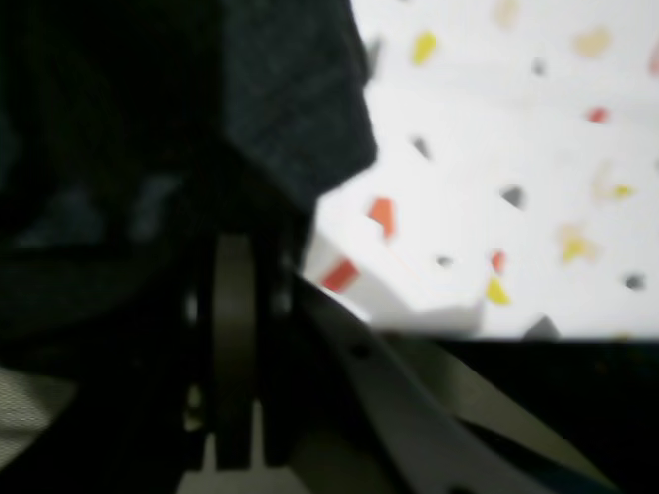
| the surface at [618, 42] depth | 7.2 inches |
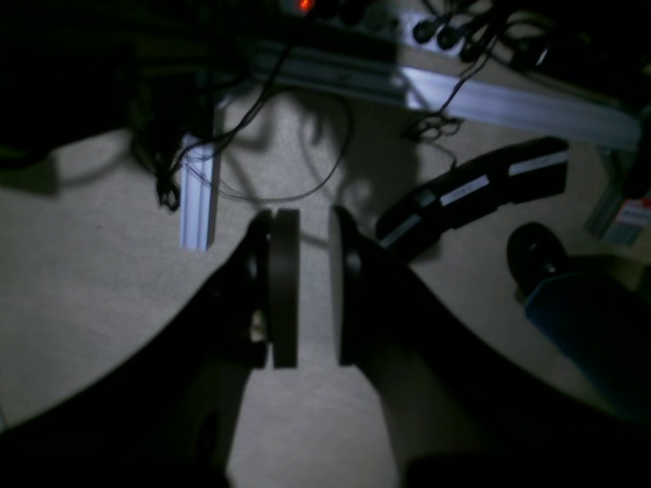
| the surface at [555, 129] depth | 26.3 inches |
